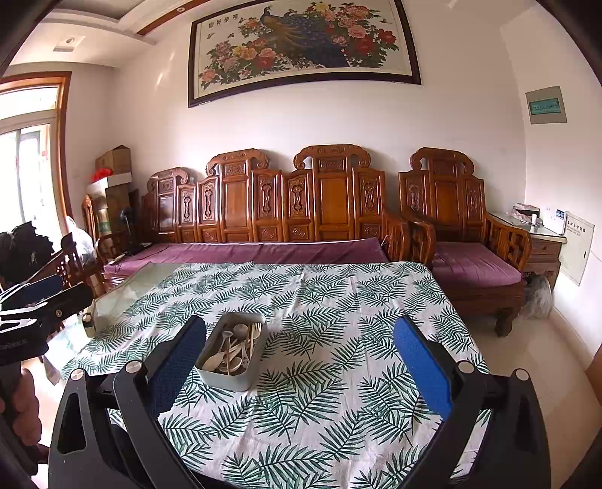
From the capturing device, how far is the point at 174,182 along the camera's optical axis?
1.718 meters

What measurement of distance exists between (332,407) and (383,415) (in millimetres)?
96

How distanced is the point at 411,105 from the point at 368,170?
1.997 feet

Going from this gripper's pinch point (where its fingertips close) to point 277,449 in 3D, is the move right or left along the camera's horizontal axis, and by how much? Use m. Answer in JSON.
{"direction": "left", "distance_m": 0.038}

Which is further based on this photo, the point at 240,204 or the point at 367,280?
the point at 240,204

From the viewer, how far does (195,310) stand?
26.69 inches

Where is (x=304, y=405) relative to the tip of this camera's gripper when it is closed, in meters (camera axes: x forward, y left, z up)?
(0.241, -0.008, -0.248)

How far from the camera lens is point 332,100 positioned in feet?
4.415

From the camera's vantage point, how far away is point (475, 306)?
35.70 inches

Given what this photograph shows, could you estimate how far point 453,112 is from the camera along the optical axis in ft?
3.873

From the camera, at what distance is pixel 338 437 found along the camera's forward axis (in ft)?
0.971

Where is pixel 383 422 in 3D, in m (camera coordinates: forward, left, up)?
(0.309, -0.148, -0.298)

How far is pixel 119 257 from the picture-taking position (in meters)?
1.461

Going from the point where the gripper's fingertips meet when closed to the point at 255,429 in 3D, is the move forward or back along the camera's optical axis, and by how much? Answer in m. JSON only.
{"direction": "forward", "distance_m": 0.191}

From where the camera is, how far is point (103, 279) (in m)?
1.418

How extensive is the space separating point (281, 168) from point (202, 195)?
669mm

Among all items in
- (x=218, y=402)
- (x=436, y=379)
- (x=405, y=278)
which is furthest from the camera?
(x=405, y=278)

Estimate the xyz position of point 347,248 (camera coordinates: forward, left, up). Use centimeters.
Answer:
(137.4, -28.8, 3.1)

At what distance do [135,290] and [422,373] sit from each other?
1051mm

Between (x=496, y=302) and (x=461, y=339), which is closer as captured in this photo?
(x=461, y=339)

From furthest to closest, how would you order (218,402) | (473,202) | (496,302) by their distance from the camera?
(473,202) > (496,302) > (218,402)

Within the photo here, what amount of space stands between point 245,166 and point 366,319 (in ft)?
4.586

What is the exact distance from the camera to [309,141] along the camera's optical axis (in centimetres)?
148.5

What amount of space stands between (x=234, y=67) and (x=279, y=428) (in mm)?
2079

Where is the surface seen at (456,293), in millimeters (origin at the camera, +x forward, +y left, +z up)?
(910, -750, -187)

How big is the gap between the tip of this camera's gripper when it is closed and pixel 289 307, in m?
0.570

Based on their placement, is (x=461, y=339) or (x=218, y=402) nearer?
(x=218, y=402)
